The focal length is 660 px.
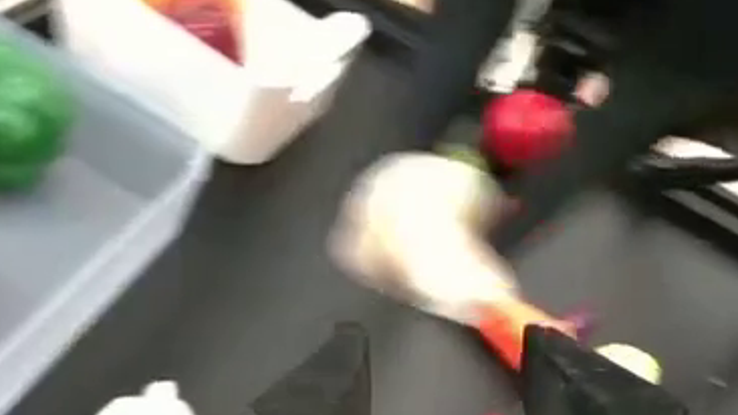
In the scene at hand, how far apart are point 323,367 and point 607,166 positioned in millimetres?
63

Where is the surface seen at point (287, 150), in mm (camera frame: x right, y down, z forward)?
(-62, -43, 505)

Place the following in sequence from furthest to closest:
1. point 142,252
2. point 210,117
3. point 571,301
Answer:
1. point 571,301
2. point 210,117
3. point 142,252

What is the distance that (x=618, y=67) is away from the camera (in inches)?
4.46

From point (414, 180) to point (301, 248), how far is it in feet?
1.084

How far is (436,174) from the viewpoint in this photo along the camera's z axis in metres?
0.120

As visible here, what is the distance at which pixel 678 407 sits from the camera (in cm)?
7.2

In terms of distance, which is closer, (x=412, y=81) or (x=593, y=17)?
(x=412, y=81)

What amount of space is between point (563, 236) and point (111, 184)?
1.163ft

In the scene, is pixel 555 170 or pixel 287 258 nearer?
pixel 555 170

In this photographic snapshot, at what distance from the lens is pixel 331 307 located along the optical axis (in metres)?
0.419

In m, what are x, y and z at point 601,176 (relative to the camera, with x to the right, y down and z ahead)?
(0.042, -0.006, 0.117)

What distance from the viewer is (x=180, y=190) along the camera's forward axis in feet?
1.190

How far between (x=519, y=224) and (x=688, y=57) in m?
0.040

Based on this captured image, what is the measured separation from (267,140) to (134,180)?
0.314ft

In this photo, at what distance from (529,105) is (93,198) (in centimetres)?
35.0

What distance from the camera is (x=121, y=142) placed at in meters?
0.408

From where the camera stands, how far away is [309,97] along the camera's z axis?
0.483 metres

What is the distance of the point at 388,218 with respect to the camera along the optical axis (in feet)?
0.386

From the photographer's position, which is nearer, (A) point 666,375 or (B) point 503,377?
(B) point 503,377

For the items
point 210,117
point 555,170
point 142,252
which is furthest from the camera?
point 210,117

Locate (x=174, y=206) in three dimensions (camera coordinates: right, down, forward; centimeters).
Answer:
(-10.9, 0.0, 37.1)

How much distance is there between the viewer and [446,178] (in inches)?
4.71
